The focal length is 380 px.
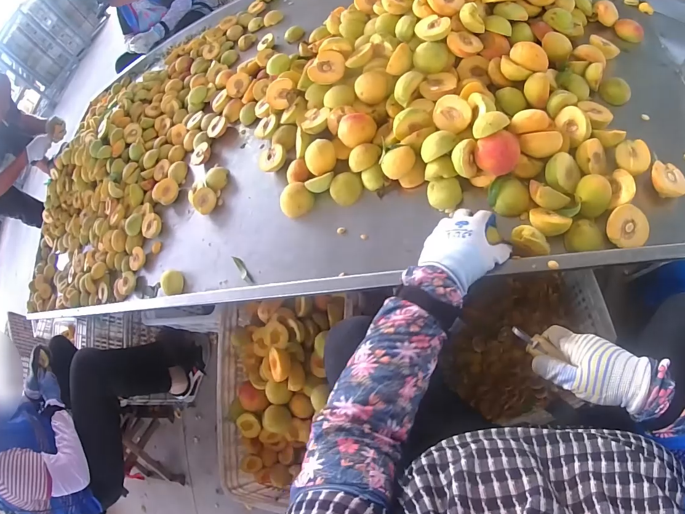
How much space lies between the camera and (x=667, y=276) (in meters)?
0.548

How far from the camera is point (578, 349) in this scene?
1.067ft

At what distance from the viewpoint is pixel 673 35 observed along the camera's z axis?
1.642 ft

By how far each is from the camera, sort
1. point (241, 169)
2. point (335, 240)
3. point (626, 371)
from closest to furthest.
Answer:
point (626, 371)
point (335, 240)
point (241, 169)

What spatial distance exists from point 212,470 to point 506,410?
0.985 m

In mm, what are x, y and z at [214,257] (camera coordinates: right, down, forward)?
(-273, -2, 764)

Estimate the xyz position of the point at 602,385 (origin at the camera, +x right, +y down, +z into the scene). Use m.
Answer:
(0.247, 0.127, 0.288)

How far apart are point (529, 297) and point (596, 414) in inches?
17.97

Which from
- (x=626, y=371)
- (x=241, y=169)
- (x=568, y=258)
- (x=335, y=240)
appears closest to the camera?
(x=626, y=371)

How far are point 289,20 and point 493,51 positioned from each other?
0.689 metres

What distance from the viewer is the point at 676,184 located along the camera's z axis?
15.78 inches

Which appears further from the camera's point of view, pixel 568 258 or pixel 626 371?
pixel 568 258

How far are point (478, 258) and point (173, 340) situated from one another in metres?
1.188

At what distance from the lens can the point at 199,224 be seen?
0.817m

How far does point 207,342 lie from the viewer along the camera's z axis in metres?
1.194

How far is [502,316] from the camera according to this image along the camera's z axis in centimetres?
82.9

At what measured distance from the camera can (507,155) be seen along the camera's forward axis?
490mm

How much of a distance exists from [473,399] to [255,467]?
0.576 metres

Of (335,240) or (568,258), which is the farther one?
(335,240)

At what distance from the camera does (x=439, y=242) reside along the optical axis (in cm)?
46.0

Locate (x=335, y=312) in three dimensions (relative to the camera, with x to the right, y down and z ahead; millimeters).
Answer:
(-16, 118, 808)

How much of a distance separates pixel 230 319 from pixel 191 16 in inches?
56.80

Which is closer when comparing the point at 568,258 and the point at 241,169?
the point at 568,258
